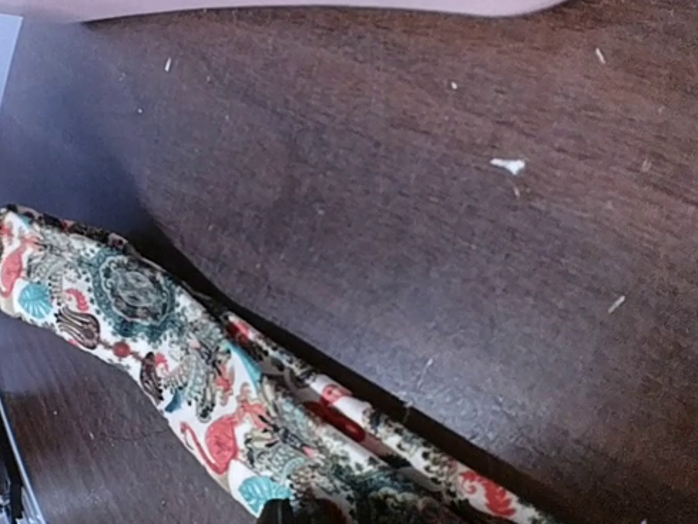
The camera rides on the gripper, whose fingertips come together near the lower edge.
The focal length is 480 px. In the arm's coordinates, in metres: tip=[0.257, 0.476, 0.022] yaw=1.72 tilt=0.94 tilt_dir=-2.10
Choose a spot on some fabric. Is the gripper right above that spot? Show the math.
Fabric: pixel (275, 430)
Going straight down, the gripper lands at: (315, 511)
Gap right in the image ~ -0.001 m
Gap up in the image ~ 0.020 m
Image right, in the arm's axes = (cos(yaw), sin(yaw)) = (cos(1.72), sin(1.72)) = (-0.149, 0.989)
Image up, in the arm's axes = (-sin(yaw), cos(yaw)) = (-0.989, -0.149)
Move = gap right * image right + gap up * image up = -0.001 * (-0.149, 0.989) + 0.020 * (-0.989, -0.149) = (-0.020, -0.004) m
Goal = tip + move = (0.257, 0.476) + (-0.020, -0.004) = (0.237, 0.472) m
Length of the move = sqrt((-0.020)**2 + (-0.004)**2) = 0.02040 m
Lined up (within 0.02 m)? 0.02040 >= 0.02, so no
